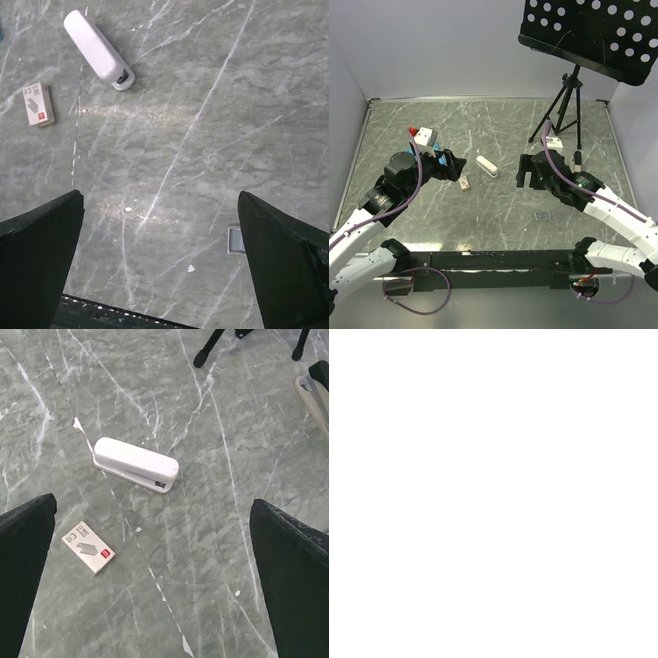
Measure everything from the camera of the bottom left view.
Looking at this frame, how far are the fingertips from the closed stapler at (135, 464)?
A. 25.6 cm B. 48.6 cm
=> A.
